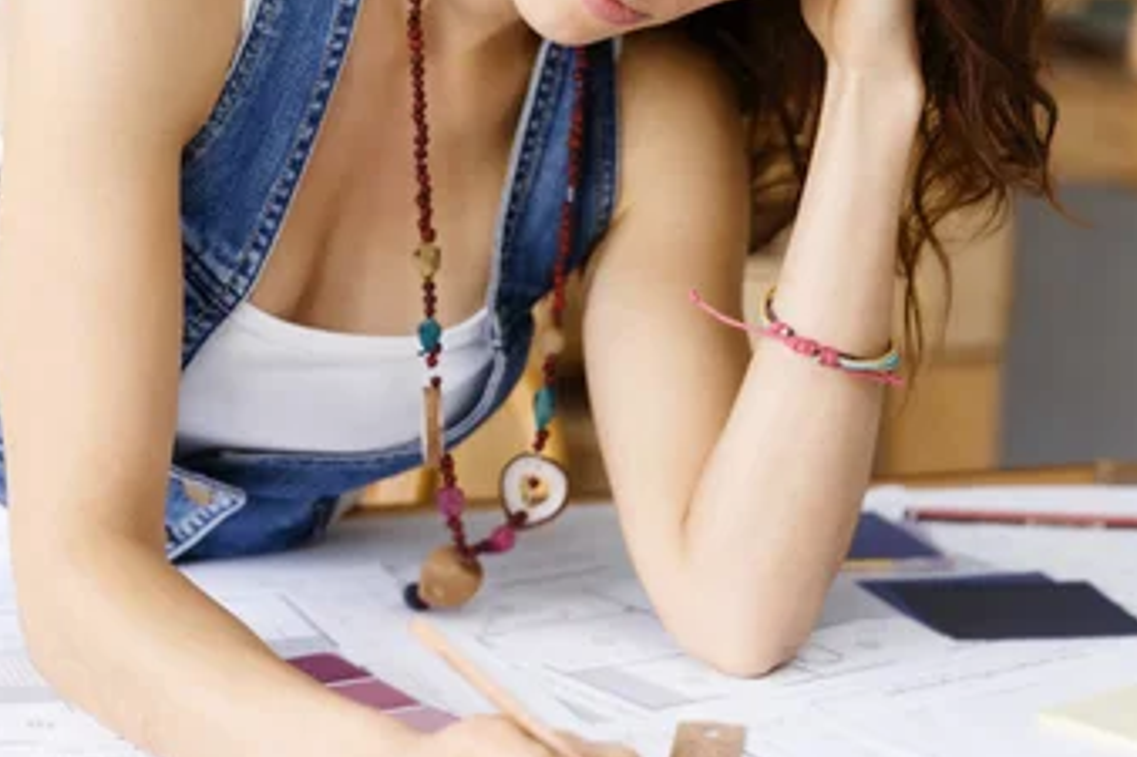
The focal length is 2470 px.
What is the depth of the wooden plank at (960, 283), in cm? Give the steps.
Edges: (965, 214), (965, 354)
True size ≈ 18.0 cm
Size in pixels = 354 - 214 = 140 px
Distance from the camera = focal length · true size / size in pixels = 2470 · 18.0 / 140 = 317.6 cm
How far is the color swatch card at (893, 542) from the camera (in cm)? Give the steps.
Edges: (853, 533), (953, 563)
True size ≈ 7.4 cm
Size in pixels = √((953 - 853)² + (563 - 533)²) = 104 px
Distance from the camera = focal length · true size / size in pixels = 2470 · 7.4 / 104 = 175.8 cm
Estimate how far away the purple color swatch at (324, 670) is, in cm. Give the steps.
Edges: (289, 662), (370, 673)
True size ≈ 4.7 cm
Size in pixels = √((370 - 289)² + (673 - 662)²) = 82 px
Distance from the camera = focal length · true size / size in pixels = 2470 · 4.7 / 82 = 141.6 cm
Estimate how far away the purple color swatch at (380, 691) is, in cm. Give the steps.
Edges: (329, 683), (419, 704)
True size ≈ 5.1 cm
Size in pixels = √((419 - 329)² + (704 - 683)²) = 92 px
Distance from the camera = focal length · true size / size in pixels = 2470 · 5.1 / 92 = 136.9 cm
